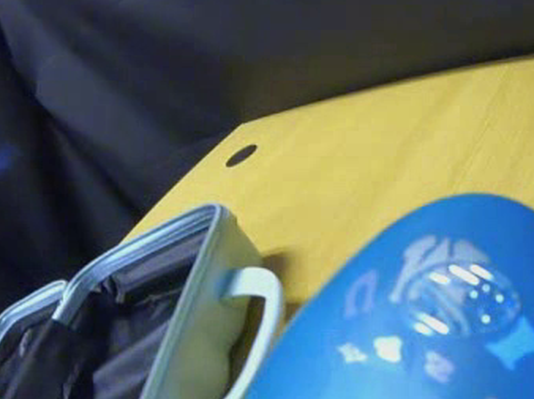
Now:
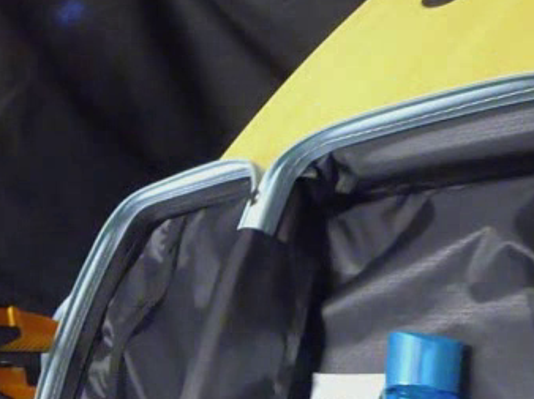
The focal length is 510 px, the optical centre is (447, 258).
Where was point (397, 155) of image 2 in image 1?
[144, 272]
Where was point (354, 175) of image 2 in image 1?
[124, 289]
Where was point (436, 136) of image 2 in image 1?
[158, 259]
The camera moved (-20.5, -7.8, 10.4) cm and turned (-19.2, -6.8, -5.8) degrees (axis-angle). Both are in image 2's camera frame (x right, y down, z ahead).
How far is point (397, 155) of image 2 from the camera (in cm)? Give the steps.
In image 1: (144, 272)
Lens distortion: too large to triangulate
Estimated depth ≈ 33.6 cm
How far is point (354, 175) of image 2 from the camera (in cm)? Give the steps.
In image 1: (124, 289)
Lens distortion: too large to triangulate
Estimated depth ≈ 35.6 cm
